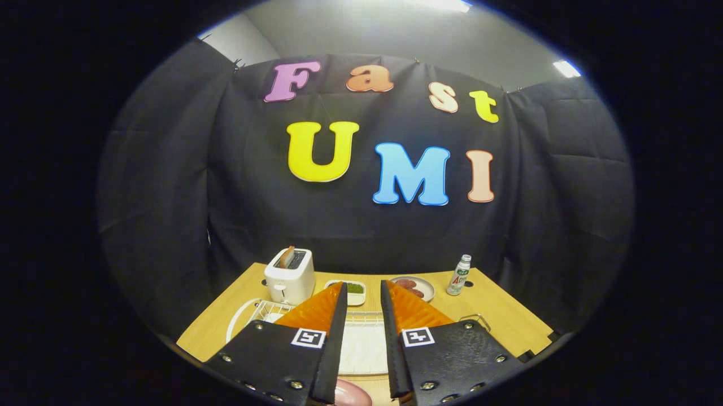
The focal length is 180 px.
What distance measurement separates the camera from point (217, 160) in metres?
0.671

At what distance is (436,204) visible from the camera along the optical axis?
0.830m

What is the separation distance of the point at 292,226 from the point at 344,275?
0.339m

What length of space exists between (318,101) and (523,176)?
1.218 meters

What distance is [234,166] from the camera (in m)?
0.690

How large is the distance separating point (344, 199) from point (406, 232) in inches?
12.97

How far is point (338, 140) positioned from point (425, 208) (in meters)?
0.527

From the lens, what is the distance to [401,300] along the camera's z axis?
10.8 centimetres

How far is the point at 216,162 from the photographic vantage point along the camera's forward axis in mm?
670

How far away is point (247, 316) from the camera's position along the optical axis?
0.394m

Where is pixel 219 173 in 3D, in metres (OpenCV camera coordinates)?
(-0.724, -0.206, 0.681)

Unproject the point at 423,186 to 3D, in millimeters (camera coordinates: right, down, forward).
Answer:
(262, -127, 814)

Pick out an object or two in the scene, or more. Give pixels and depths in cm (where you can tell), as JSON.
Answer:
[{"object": "wooden bench", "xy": [502, 316], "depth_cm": 40.5}, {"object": "white plate", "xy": [274, 317]}]

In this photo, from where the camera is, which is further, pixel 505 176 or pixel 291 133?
pixel 505 176

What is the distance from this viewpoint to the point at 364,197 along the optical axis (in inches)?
31.28

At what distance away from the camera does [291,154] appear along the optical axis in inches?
28.76

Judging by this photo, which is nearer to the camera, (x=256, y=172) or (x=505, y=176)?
(x=256, y=172)

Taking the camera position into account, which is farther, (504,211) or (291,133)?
(504,211)
